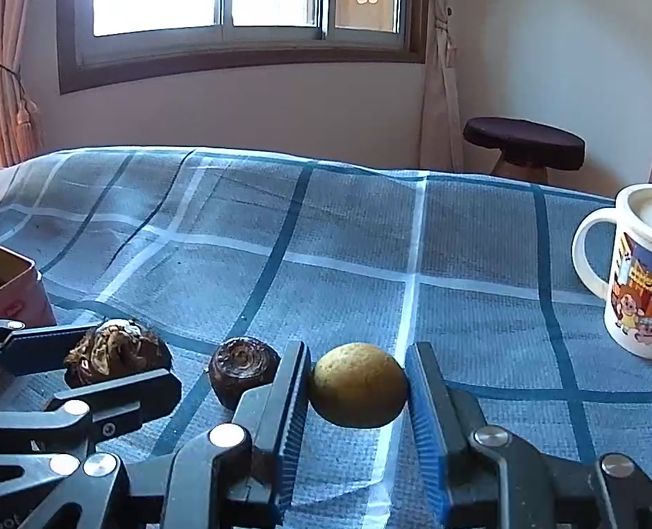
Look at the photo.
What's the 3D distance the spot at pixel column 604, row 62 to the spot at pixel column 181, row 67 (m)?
About 1.99 m, straight-line.
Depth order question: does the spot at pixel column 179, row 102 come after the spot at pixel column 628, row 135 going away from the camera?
No.
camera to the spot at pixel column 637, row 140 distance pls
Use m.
It's about 1.70 m away.
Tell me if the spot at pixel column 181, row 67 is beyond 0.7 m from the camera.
Yes.
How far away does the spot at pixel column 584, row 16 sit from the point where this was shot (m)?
Estimated at 1.63 m.
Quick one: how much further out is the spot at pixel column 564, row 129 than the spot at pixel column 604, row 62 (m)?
About 0.31 m.
